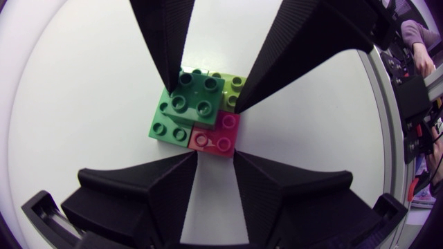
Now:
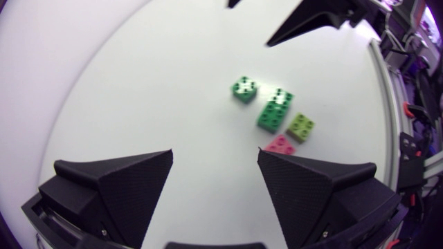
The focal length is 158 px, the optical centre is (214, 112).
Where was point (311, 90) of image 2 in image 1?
[243, 21]
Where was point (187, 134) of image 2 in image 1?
[89, 129]
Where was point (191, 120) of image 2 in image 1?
[91, 108]
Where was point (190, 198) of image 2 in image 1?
hidden
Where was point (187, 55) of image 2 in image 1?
[88, 36]
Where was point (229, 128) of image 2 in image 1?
[133, 101]
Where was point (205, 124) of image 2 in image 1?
[106, 107]
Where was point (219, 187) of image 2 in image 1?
hidden
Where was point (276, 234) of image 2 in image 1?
hidden
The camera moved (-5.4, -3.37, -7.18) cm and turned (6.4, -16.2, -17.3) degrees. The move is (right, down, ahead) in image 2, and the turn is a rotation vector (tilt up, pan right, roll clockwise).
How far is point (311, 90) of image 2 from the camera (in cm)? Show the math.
Same point in image 1: (243, 21)
Lens distortion: too large to triangulate
Depth by eye ≈ 22.7 cm
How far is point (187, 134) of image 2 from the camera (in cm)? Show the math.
Same point in image 1: (89, 129)
Lens distortion: too large to triangulate
Depth by eye ≈ 23.3 cm
